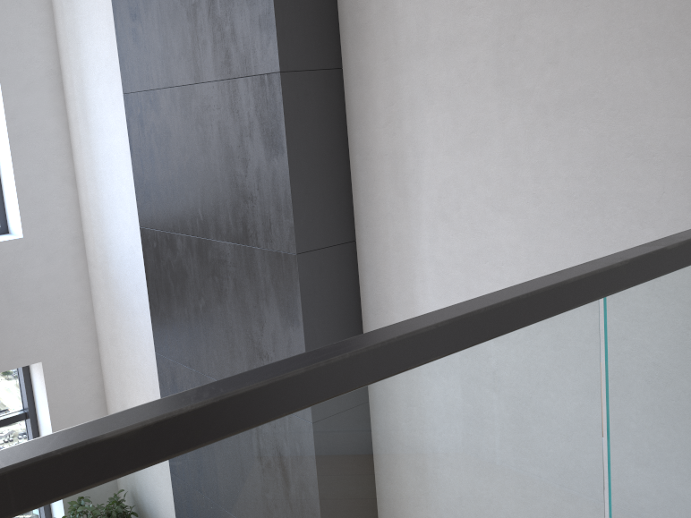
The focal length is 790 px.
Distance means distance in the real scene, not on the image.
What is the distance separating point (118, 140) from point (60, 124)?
89cm

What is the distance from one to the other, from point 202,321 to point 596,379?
288 cm

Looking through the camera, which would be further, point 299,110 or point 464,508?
point 299,110

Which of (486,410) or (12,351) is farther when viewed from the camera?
(12,351)

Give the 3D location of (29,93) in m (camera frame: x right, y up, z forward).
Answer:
(-2.28, 1.19, 5.60)

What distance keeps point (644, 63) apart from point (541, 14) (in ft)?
1.26

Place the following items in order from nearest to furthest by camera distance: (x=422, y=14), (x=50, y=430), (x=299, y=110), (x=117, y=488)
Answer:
(x=117, y=488) < (x=422, y=14) < (x=299, y=110) < (x=50, y=430)

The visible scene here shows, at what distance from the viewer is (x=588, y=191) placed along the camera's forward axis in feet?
8.22

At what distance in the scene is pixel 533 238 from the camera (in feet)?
8.86

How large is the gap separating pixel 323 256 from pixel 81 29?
119 inches

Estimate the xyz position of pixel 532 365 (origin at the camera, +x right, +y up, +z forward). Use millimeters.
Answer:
(288, -164, 1246)

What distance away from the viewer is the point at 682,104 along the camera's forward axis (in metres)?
2.22

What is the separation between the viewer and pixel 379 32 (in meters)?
3.08

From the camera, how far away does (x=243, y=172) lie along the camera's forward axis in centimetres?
344

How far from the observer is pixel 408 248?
319 cm

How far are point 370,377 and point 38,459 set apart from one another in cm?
41

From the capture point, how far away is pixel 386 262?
3312 mm

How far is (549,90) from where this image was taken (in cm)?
254

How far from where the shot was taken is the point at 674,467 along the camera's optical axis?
5.12 feet

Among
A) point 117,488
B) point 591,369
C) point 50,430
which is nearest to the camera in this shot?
point 117,488

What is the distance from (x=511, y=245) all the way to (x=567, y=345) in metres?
1.51

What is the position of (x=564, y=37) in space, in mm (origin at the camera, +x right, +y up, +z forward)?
(675, 686, 2461)

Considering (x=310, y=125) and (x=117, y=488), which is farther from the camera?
(x=310, y=125)
